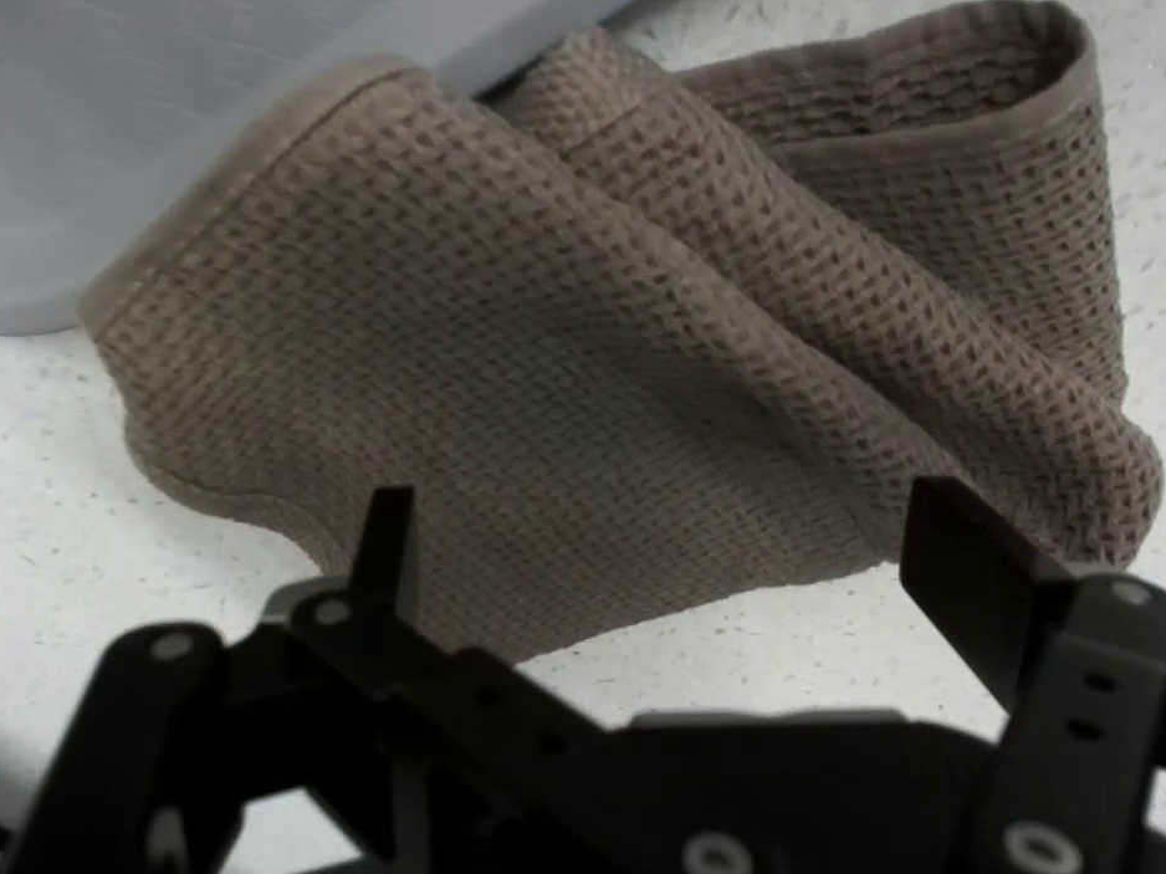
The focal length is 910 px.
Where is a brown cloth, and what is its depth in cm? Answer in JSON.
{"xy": [645, 306], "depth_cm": 16.5}
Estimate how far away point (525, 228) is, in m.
0.159
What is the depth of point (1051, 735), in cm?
8.1
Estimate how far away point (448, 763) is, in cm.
8.8
